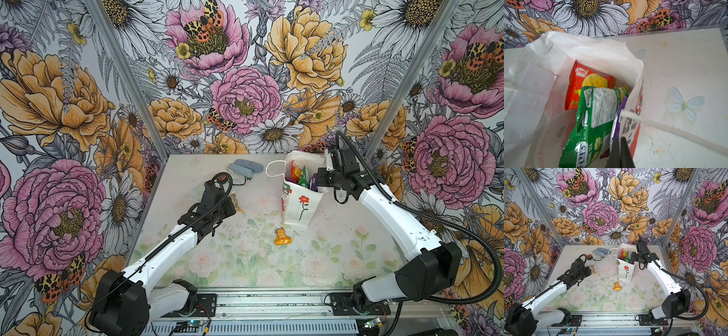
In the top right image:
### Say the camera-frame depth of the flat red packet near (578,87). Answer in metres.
Approximately 0.187 metres

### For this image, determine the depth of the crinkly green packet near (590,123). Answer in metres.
Approximately 0.136 metres

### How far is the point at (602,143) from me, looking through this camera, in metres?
Approximately 0.157 metres

